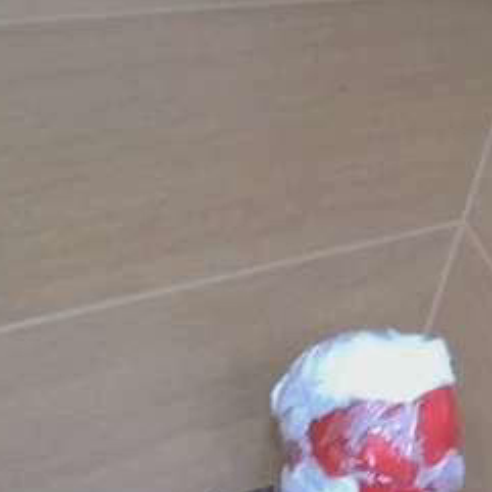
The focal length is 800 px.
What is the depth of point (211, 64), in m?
0.328
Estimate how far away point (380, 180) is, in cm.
31.8
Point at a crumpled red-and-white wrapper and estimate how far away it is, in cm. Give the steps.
Position in the image: (368, 454)
Endpoints: (287, 454), (462, 459)
Apparent size = sqrt((462 - 287)^2 + (459 - 454)^2) = 175 px
Physical size: about 4.5 cm
Depth = focal length * physical size / apparent size = 800 * 4.5 / 175 = 20.6 cm
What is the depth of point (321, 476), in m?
0.195
